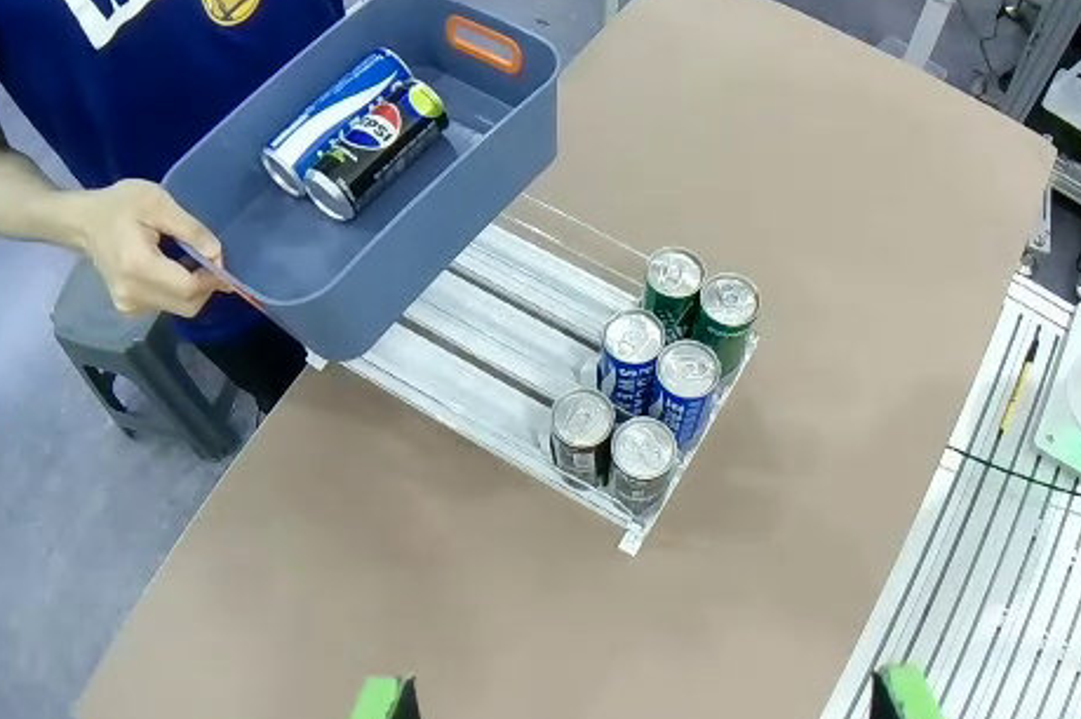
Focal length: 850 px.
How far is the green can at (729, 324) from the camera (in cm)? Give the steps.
True size ≈ 4.7 cm
Endpoints: (697, 317), (751, 330)
Apparent size = √((751 − 697)² + (330 − 317)²) = 56 px
Depth = focal length × true size ÷ apparent size = 850 × 4.7 ÷ 56 = 71.3 cm
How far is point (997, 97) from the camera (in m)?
2.23
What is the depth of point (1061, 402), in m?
0.99
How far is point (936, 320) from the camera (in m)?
0.88
